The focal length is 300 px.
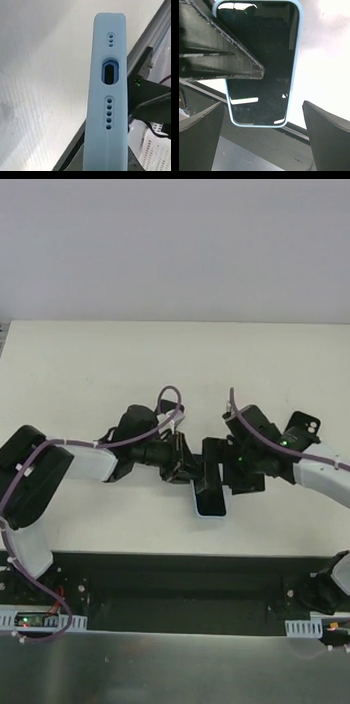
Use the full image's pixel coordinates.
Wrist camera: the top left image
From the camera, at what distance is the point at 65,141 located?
1.019 feet

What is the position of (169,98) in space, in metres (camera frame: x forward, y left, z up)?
(0.187, -0.054, -0.008)

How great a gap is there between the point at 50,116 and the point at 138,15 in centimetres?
22.7

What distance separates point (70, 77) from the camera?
272 mm

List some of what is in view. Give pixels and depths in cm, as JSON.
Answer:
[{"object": "case", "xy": [108, 148], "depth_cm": 8.6}]

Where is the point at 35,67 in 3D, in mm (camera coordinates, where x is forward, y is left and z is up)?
(212, 35, 12)

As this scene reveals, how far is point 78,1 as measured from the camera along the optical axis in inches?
9.58

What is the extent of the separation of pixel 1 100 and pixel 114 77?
106mm

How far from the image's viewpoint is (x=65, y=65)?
25.7cm

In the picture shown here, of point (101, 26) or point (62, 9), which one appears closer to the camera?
point (101, 26)

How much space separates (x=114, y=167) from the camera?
0.08 metres

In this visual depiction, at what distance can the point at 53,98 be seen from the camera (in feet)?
0.83

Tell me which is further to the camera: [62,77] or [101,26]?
[62,77]

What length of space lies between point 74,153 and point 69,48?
0.14 m

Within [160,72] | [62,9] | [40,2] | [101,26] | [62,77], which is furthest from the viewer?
[160,72]

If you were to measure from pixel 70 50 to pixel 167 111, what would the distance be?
10.3cm

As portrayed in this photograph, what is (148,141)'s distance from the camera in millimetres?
839

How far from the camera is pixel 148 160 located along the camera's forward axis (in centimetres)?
88.2
